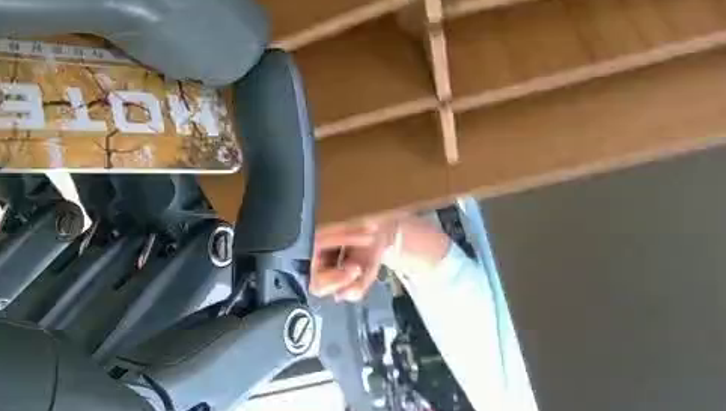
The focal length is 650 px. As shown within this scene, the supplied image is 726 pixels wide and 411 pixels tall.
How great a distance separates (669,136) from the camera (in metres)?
0.207

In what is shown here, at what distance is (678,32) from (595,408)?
0.136m

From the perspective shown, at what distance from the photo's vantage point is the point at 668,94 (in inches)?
8.28

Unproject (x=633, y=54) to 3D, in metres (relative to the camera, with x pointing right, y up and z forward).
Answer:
(0.071, 0.041, 0.186)

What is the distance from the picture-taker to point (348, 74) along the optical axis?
0.194 meters

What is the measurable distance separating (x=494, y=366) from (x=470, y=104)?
746 millimetres

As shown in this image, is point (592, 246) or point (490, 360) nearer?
point (592, 246)

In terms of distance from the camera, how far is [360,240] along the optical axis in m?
0.532

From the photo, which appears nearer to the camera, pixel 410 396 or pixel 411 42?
pixel 411 42

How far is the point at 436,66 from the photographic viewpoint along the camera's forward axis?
0.587ft

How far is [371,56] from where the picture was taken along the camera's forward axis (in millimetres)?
197

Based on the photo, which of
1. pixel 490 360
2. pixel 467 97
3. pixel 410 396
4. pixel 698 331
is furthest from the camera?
pixel 410 396

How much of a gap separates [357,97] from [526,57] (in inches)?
1.87

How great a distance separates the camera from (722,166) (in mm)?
297

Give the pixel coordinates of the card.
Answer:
(70, 104)

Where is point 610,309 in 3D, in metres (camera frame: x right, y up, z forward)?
(0.095, -0.040, 0.272)

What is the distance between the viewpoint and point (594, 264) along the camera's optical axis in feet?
0.937

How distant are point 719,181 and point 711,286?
5.1 cm
